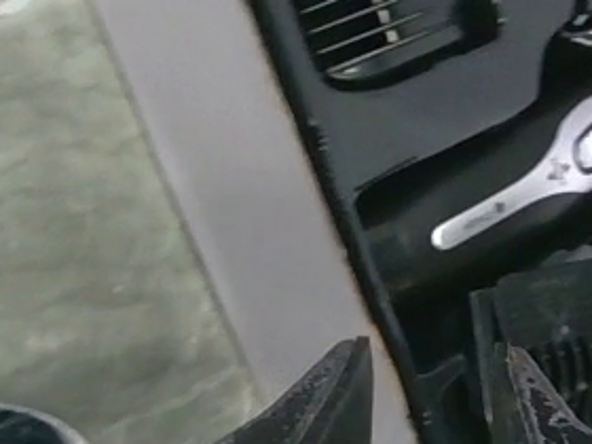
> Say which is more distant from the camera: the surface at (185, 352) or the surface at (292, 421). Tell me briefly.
The surface at (185, 352) sits farther back.
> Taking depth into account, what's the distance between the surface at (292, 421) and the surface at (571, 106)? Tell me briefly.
About 166 millimetres apart.
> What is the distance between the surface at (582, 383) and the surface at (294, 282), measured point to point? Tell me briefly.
About 82 millimetres, straight-line.
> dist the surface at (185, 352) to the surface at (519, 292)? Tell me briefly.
They're about 84 millimetres apart.
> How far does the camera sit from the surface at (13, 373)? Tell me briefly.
Around 208 millimetres.
